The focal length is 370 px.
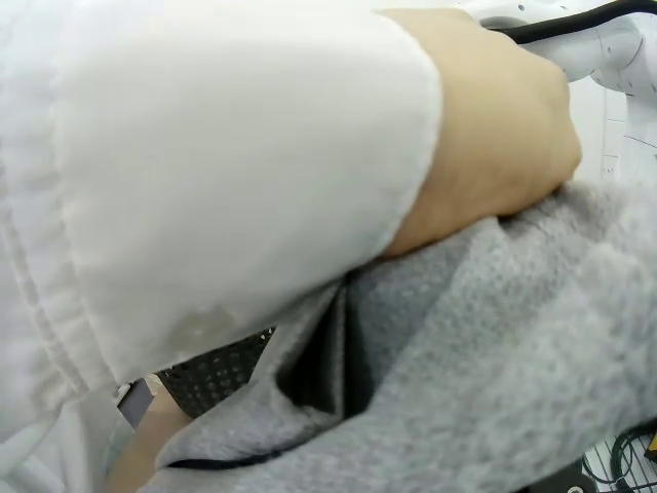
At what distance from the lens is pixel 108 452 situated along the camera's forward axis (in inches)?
17.57

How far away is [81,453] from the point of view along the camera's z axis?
0.397m

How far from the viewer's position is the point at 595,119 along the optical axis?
50.70 inches

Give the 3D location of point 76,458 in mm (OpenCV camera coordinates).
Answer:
(-359, 297, 383)

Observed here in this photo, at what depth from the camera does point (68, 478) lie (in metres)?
0.354

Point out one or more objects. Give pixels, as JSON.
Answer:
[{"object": "white sleeve", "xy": [237, 174]}]

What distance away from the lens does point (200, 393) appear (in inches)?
18.49

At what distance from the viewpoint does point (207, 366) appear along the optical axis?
1.463 ft

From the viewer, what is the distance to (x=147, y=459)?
442 mm

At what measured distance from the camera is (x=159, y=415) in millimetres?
525
